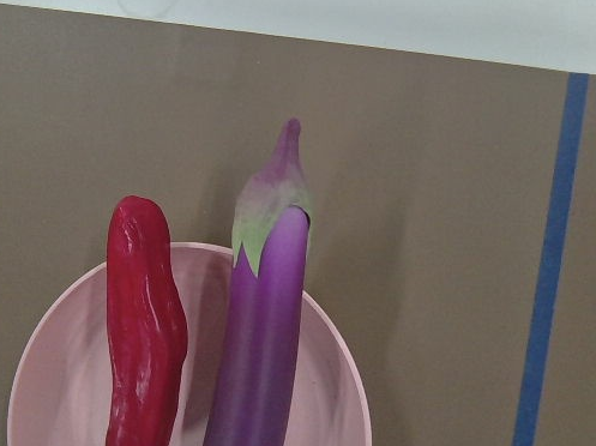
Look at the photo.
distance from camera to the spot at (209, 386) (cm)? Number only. 31.8
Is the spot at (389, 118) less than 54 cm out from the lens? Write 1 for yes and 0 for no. 1
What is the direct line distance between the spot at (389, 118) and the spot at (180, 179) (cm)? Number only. 12.9
